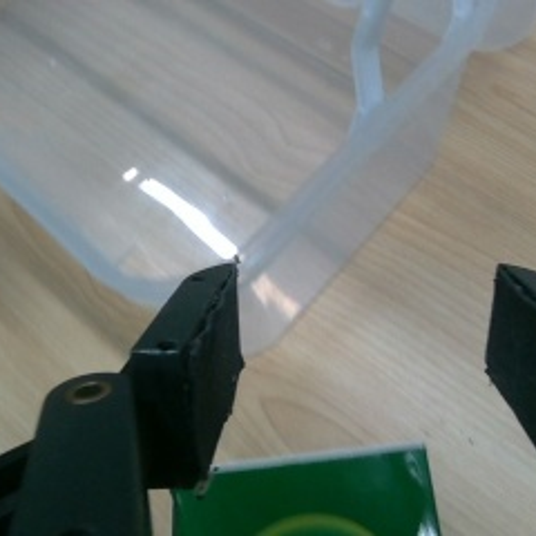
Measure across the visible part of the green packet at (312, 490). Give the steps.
Physical span ≈ 6.3 cm
Edge pixels: (206, 490), (432, 490)
Span in the image = 432 - 206 = 226 px
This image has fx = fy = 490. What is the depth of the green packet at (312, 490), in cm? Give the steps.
Depth = focal length × physical span / span in the image = 490 × 6.3 / 226 = 13.7 cm
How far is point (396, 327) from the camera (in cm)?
23.2
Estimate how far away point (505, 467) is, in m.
0.21
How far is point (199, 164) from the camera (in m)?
0.27
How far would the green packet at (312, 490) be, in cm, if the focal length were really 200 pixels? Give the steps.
Depth = focal length × physical span / span in the image = 200 × 6.3 / 226 = 5.6 cm
